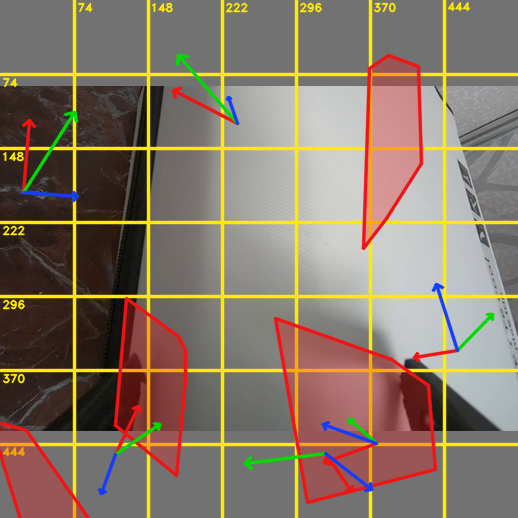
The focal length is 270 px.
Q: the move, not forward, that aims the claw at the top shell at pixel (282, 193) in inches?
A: 0 right, 2 up
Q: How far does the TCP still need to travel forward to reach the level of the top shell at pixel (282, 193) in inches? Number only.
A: 1
